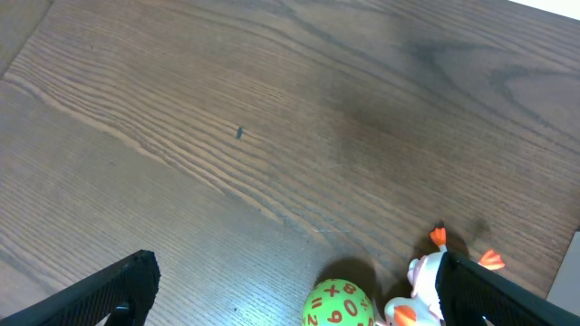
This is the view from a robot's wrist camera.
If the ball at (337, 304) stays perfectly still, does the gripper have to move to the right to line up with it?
Yes

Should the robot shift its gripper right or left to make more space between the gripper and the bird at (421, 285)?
Left

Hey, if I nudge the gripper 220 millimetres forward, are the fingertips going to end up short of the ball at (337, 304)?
No

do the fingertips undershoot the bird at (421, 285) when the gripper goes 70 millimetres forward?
Yes

